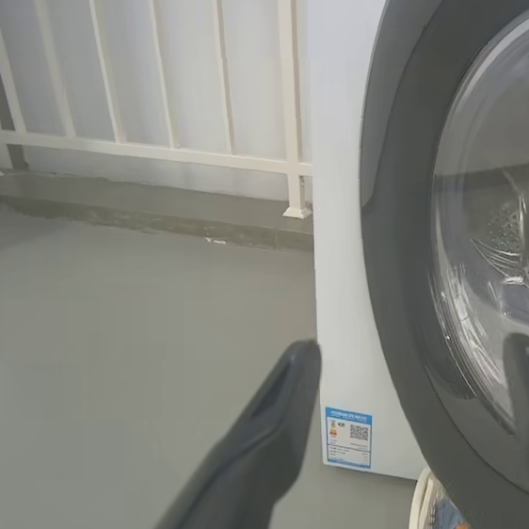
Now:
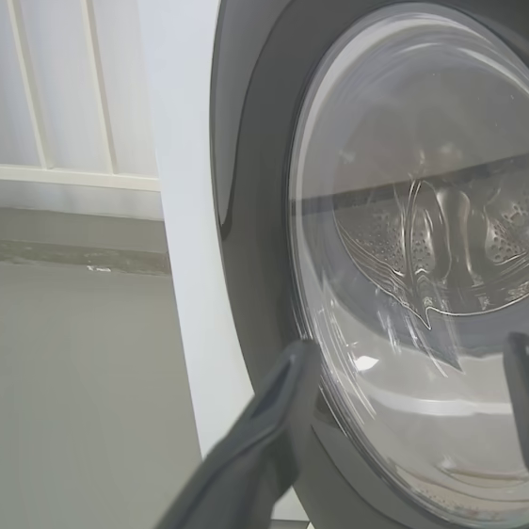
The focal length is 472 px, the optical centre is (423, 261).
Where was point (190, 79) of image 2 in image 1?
[346, 65]
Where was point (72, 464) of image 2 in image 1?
[200, 411]
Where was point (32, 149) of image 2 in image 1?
[162, 130]
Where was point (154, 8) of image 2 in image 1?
[320, 0]
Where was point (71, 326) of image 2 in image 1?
[193, 290]
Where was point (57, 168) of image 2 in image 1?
[183, 148]
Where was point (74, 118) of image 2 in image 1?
[200, 102]
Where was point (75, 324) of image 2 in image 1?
[197, 289]
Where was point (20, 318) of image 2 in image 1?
[150, 281]
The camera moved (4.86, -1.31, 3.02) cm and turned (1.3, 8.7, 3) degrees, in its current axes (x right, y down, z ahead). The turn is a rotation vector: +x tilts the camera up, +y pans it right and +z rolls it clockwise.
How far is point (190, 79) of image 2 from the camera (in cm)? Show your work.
Match in image 1: (346, 65)
Lens distortion: small
Corrected for the turn = (346, 65) rotated by (-1.3, -8.7, -3) degrees = (261, 76)
Parallax in x = 261 - 190 = 71 px
Pixels from centre = 261 - 423 = -162 px
Depth = (focal length × move right - pixels from centre × move ahead) / parallax = (472 × 4.86 - (-162) × 3.02) / 71 = (2293.92 - (-489.24)) / 71 = 2783.16 / 71 = 39.2 cm
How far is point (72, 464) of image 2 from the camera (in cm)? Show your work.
Match in image 1: (200, 411)
Lens distortion: too large to triangulate
Depth by eye ≈ 67.4 cm
